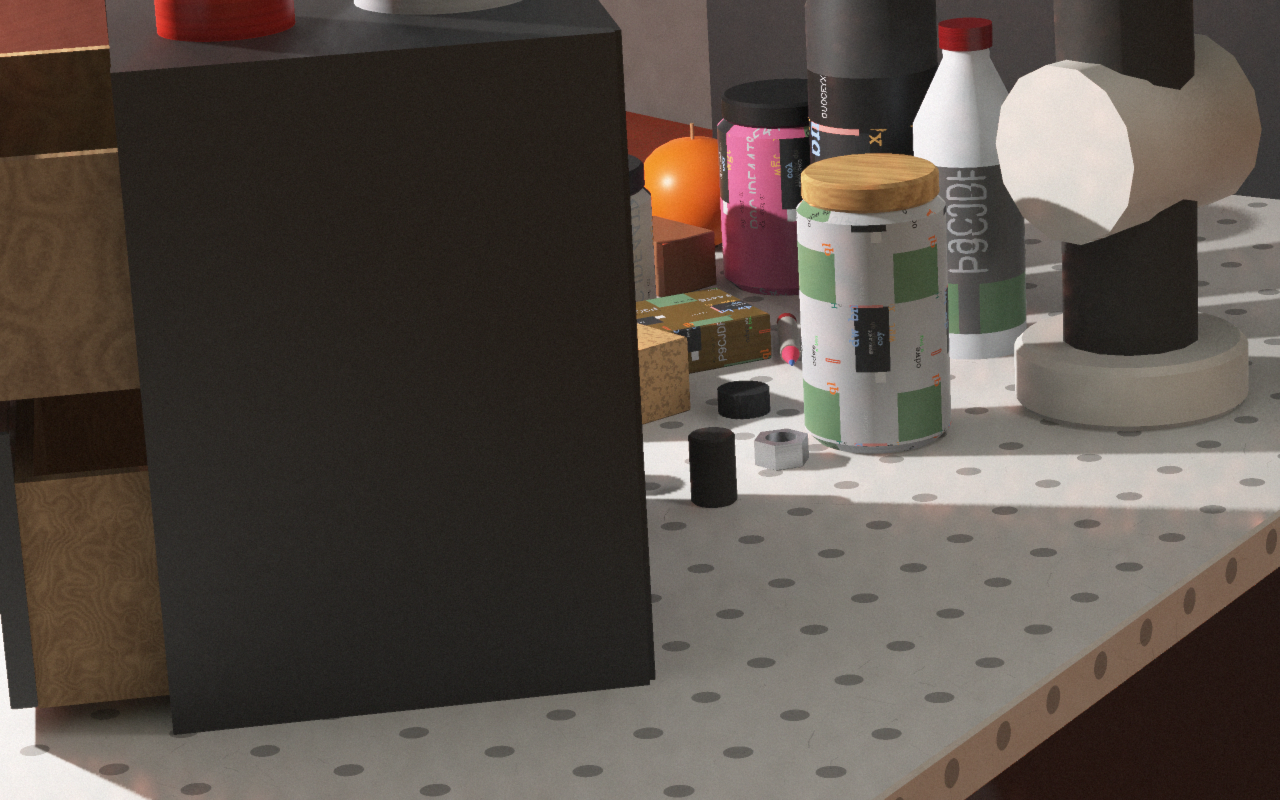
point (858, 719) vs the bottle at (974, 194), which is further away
bottle at (974, 194)

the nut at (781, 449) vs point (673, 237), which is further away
point (673, 237)

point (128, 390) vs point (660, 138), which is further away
point (660, 138)

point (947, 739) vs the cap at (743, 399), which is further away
cap at (743, 399)

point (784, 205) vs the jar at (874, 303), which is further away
point (784, 205)

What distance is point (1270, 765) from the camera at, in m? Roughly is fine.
2.5

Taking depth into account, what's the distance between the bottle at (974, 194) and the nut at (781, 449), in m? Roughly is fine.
0.2

